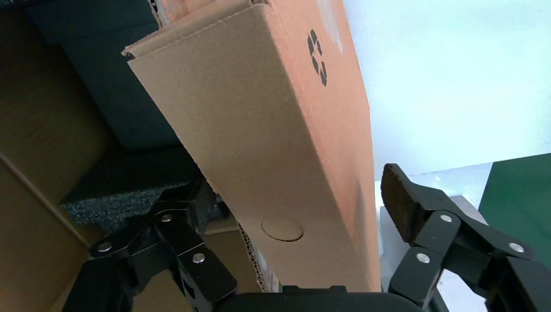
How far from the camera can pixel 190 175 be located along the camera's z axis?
38.5 cm

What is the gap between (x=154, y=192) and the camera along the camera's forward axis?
1.259 ft
